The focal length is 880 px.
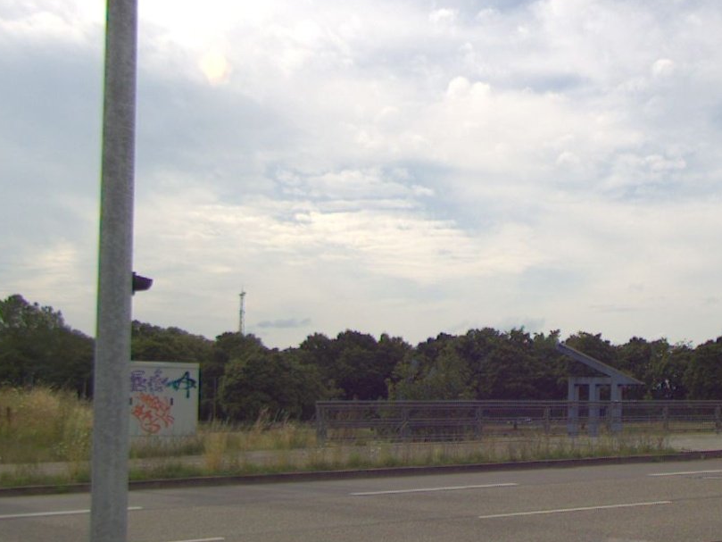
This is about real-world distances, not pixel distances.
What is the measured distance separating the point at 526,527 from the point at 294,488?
5722 millimetres

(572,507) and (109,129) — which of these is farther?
(572,507)

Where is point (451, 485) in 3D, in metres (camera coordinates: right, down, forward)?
(1.39, 3.19, 13.35)

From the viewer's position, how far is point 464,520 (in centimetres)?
951

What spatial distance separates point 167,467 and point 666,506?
9.48 m

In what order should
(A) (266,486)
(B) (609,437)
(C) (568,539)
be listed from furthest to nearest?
(B) (609,437)
(A) (266,486)
(C) (568,539)

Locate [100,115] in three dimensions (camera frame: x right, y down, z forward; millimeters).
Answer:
(-1255, -718, 4762)

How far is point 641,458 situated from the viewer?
18.3 meters

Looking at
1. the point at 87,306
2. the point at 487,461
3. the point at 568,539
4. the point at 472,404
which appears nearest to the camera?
the point at 87,306

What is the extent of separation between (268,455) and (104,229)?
12981mm

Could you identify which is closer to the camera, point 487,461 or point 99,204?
point 99,204

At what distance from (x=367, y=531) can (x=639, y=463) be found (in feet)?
31.9

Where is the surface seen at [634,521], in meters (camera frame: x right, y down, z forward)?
(2.92, 2.58, 8.94)

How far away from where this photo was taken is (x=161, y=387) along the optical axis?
21.9 m

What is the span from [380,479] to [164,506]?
14.5 ft

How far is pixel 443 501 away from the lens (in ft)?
37.4

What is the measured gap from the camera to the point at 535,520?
935 cm

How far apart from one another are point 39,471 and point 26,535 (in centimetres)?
629

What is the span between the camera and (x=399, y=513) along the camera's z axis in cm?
1025

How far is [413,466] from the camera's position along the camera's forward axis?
1754 centimetres

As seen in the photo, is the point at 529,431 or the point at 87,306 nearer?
the point at 87,306

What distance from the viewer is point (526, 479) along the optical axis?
14060 mm

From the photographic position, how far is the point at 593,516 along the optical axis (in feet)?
30.8
